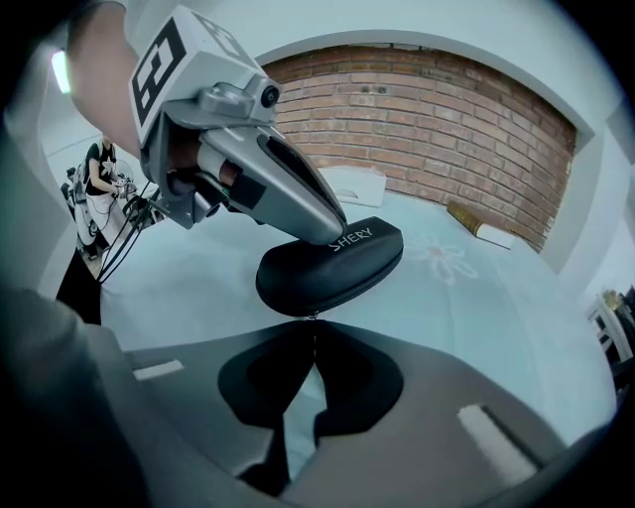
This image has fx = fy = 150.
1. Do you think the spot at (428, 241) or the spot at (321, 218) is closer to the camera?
The spot at (321, 218).
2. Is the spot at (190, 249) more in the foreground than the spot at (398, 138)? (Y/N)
Y.
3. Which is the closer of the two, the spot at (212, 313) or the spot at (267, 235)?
The spot at (212, 313).
